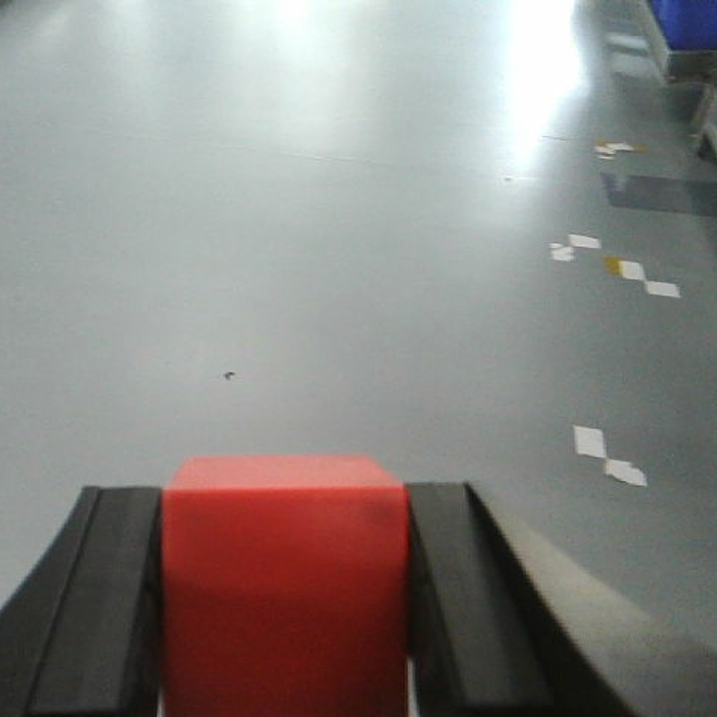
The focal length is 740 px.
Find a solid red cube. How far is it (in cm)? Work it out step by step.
Position in the image: (287, 545)
Edges: (163, 586), (405, 586)
Span in the image = 405 - 163 = 242 px
Actual span: about 3.4 cm
Distance from the camera = focal length * actual span / span in the image = 740 * 3.4 / 242 = 10.4 cm
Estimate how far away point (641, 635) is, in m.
0.079
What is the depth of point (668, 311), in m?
1.639
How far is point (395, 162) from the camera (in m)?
2.101
